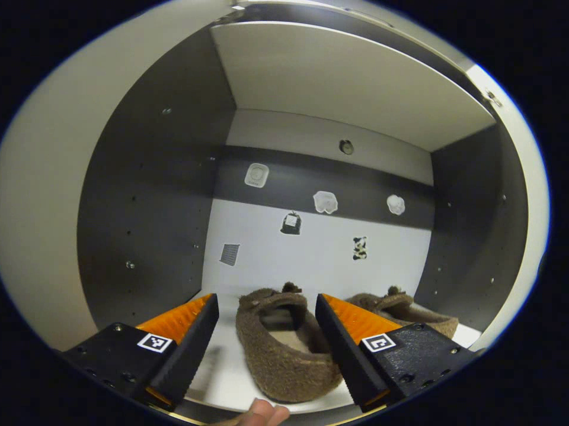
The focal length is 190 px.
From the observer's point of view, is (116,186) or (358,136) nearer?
(116,186)

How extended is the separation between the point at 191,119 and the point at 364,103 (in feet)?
0.926

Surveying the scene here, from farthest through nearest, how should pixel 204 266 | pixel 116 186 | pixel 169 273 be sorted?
pixel 204 266 → pixel 169 273 → pixel 116 186

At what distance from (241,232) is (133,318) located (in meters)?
0.229

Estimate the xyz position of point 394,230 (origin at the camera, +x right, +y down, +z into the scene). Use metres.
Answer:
(0.222, 0.038, 0.335)

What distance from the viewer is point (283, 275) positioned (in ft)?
1.033

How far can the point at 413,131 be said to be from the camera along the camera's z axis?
11.66 inches

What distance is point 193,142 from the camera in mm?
192

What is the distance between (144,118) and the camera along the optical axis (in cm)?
9.5

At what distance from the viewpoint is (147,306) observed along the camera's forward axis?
12.9cm

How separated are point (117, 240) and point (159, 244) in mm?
66

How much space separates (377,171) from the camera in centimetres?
33.3

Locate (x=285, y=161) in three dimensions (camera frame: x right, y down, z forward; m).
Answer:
(0.004, -0.101, 0.317)

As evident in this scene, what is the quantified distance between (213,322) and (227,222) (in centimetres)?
21.3

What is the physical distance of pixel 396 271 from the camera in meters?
0.333

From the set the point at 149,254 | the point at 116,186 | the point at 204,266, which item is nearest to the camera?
the point at 116,186

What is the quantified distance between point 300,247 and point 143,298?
0.253 meters

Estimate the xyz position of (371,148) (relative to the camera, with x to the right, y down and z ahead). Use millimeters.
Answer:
(177, -146, 334)

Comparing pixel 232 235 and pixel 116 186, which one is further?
pixel 232 235

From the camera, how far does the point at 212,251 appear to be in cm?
30.7

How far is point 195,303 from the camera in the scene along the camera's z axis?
11.5 centimetres

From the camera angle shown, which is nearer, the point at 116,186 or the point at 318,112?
the point at 116,186

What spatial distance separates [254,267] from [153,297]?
188 mm
